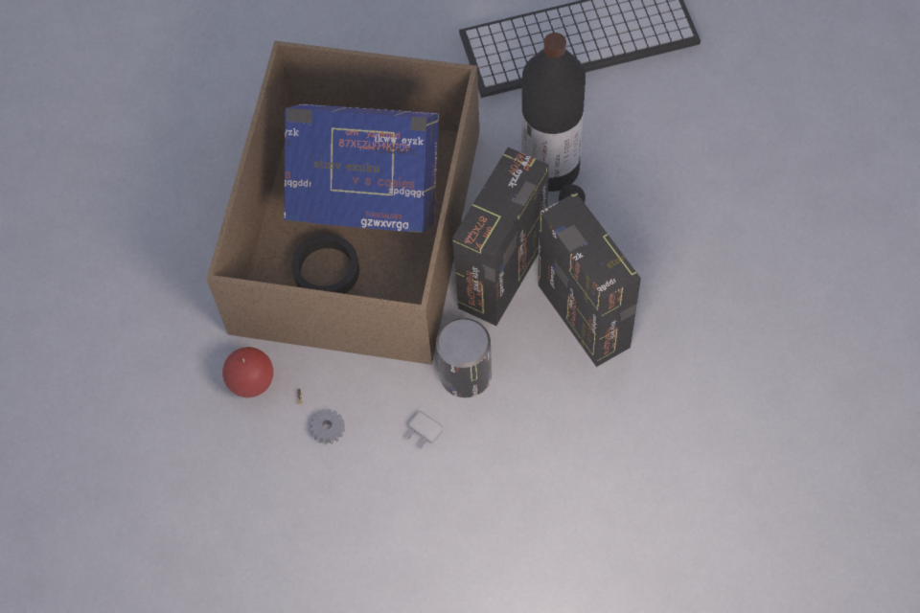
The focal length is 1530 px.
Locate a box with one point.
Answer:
[360,168]

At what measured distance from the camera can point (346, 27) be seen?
2454mm

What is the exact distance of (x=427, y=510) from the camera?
6.815 ft

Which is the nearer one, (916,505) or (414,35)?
(916,505)

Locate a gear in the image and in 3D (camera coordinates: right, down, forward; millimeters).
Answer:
[327,433], at (-183, 175, 2117)

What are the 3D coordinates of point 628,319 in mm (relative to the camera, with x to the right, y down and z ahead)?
(229, 18, 2083)

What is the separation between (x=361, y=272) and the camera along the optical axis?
88.39 inches

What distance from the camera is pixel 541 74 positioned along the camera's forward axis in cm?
207.6

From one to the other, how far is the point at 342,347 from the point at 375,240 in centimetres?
18.5

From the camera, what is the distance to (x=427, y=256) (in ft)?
7.394

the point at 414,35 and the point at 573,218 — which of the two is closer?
the point at 573,218

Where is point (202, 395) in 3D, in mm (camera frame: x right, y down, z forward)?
(-364, 125, 2167)

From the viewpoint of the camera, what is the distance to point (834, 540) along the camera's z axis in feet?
6.687

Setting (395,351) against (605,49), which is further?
(605,49)

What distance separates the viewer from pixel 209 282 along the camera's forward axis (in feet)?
6.774

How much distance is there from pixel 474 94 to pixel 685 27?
404 millimetres

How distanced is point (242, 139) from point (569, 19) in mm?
548

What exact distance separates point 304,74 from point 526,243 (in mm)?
437

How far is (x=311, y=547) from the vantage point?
205.9 centimetres
